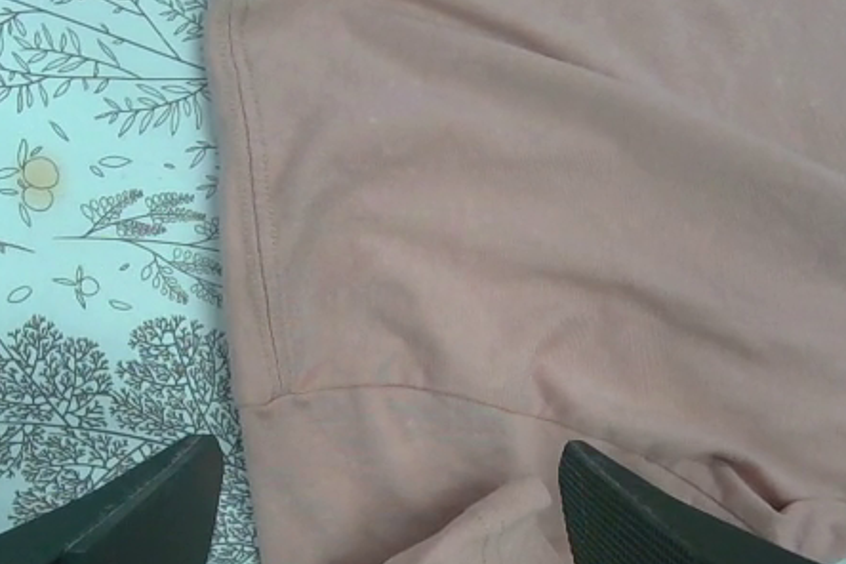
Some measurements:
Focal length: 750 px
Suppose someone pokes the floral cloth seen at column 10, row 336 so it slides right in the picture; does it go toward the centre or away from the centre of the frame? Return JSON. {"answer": "toward the centre"}
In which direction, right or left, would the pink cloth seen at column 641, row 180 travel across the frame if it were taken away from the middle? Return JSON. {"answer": "right"}
